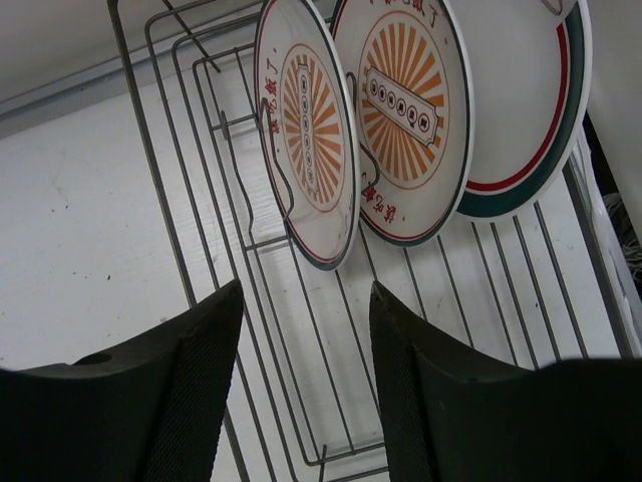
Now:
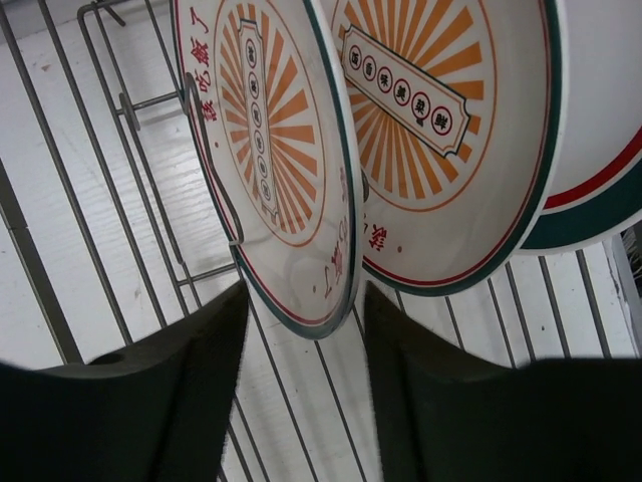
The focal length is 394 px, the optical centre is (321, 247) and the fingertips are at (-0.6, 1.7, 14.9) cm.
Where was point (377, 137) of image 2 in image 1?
[388, 139]
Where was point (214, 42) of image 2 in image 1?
[280, 79]
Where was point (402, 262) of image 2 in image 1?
[404, 227]
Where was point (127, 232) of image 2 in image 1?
[217, 212]
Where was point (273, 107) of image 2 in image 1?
[316, 116]
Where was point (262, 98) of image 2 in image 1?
[309, 111]
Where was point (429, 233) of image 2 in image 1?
[420, 203]
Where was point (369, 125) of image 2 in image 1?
[383, 131]
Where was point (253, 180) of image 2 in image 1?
[302, 171]
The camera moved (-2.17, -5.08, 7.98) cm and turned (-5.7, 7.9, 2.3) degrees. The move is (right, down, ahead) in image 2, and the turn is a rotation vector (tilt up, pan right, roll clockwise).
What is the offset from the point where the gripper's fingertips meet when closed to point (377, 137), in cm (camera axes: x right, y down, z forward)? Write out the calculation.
Match in image 1: (388, 139)
Lens distortion: small
With the camera's turn undone = (388, 139) rotated by (5.7, -7.9, -2.3) degrees = (329, 96)
Disparity in x = 329 − 377 = -48 px
Pixels from centre = 329 − 321 = 8 px
Depth = (focal length × move right − pixels from centre × move ahead) / disparity = (394 × (-2.17) − 8 × 7.98) / (-48) = (-854.98 − 63.84) / (-48) = -918.82 / (-48) = 19.1 cm
Right of the camera = (x − centre x) × depth / focal length = (377 − 321) × 19.1 / 394 = 2.7 cm
Down from the camera = (y − centre y) × depth / focal length = (137 − 247) × 19.1 / 394 = -5.3 cm
From the fingertips = (right, down, depth) − fingertips = (2.7, -5.3, 19.1) − (-0.6, 1.7, 14.9) = (3.3, -7.0, 4.2) cm
Is that point where the fingertips would close? no
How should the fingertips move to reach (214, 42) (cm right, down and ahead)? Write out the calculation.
Match in image 1: (280, 79)
Lens distortion: small
With the camera's turn undone = (280, 79) rotated by (5.7, -7.9, -2.3) degrees = (212, 28)
Disparity in y = 28 − 42 = -14 px
Pixels from centre = 28 − 247 = -219 px
Depth = (focal length × move down − pixels from centre × move ahead) / disparity = (394 × (-5.08) − (-219) × 7.98) / (-14) = (-2001.52 − (-1747.62)) / (-14) = -253.9 / (-14) = 18.1 cm
Right of the camera = (x − centre x) × depth / focal length = (214 − 321) × 18.1 / 394 = -4.9 cm
Down from the camera = (y − centre y) × depth / focal length = (42 − 247) × 18.1 / 394 = -9.4 cm
From the fingertips = (right, down, depth) − fingertips = (-4.9, -9.4, 18.1) − (-0.6, 1.7, 14.9) = (-4.3, -11.1, 3.2) cm
Is that point where the fingertips would close? no
